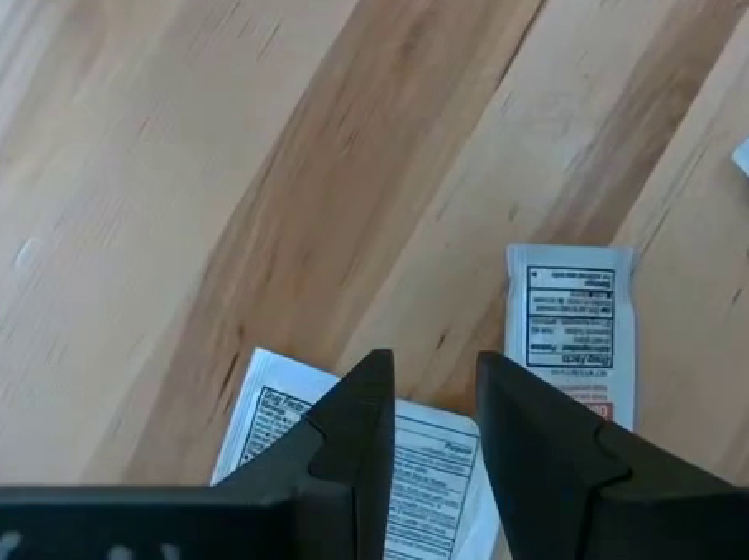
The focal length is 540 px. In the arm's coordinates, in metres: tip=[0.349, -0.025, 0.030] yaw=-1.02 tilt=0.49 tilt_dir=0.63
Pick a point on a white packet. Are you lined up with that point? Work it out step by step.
White packet: at (430, 483)
Spot straight below the gripper: (437, 377)
Error right in the image: about -0.002 m
Error up in the image: about -0.026 m
Image right, in the arm's axes = (cos(yaw), sin(yaw)) = (cos(-1.02), sin(-1.02)) = (0.523, -0.852)
Image up, in the arm's axes = (-sin(yaw), cos(yaw)) = (0.852, 0.523)
Move = error right * image right + error up * image up = -0.002 * (0.523, -0.852) + (-0.026) * (0.852, 0.523) = (-0.023, -0.012) m
Target = tip + move = (0.349, -0.025) + (-0.023, -0.012) = (0.326, -0.037) m
Distance to move = sqrt((-0.023)^2 + (-0.012)^2) = 0.026 m
Lined up (within 0.02 m)? 0.026 >= 0.02, so no
